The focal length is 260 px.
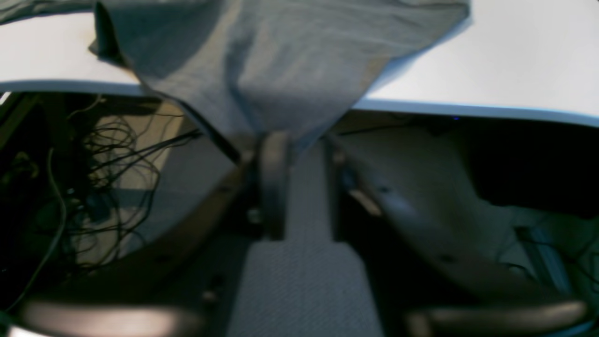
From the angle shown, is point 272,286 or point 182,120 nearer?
point 272,286

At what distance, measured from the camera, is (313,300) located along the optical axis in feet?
2.475

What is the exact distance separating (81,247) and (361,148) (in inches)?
41.08

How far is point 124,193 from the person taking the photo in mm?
898

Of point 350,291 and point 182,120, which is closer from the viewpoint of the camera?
point 350,291

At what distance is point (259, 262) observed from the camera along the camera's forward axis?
80.5cm

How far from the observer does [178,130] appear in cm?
108.6

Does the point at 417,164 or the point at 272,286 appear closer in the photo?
the point at 272,286

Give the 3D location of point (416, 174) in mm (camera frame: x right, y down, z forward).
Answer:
(474, 25, 1045)

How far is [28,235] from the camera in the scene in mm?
762

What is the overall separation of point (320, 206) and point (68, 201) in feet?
2.708

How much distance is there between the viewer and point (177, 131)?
1.082 m

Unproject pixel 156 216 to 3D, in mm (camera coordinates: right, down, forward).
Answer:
(-484, 159, 860)

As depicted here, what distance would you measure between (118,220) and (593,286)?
1.575 m

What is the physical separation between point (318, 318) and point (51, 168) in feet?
3.046

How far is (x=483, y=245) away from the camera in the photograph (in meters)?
0.887

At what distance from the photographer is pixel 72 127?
80.7 cm

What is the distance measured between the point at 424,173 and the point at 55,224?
1.308m

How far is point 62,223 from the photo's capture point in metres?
0.787

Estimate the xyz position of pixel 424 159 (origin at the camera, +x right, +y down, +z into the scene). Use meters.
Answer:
(0.531, -0.040, 1.096)

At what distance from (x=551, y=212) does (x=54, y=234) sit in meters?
1.749
